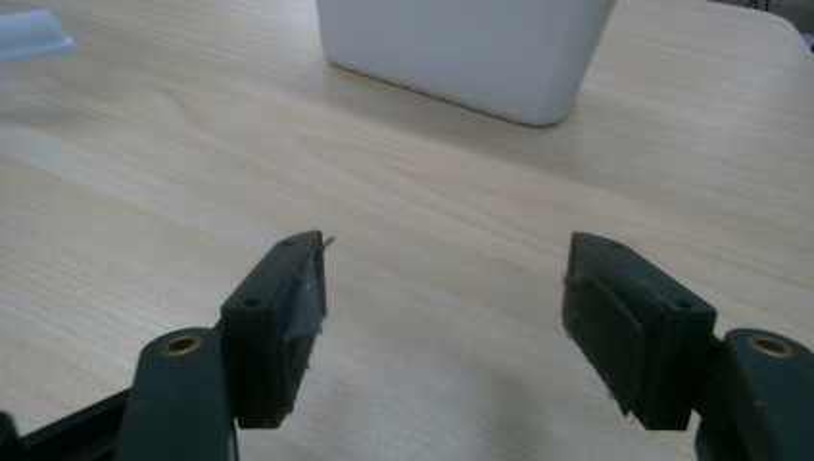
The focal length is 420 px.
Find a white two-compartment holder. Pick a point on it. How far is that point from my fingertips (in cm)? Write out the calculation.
Where the fingertips would meet: pixel (439, 254), depth ≈ 11.2 cm
White two-compartment holder: pixel (496, 54), depth ≈ 19.6 cm
Forward = object depth - fingertip depth = 19.6 - 11.2 = 8.4 cm
Right of the fingertips ≈ 3.3 cm
Down from the fingertips ≈ -8.9 cm
Total distance = √(forward² + right² + down²) = √(8.4² + 3.3² + (-8.9)²) = 12.7 cm
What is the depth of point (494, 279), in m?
0.149
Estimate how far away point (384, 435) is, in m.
0.113
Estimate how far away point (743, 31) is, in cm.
32.1
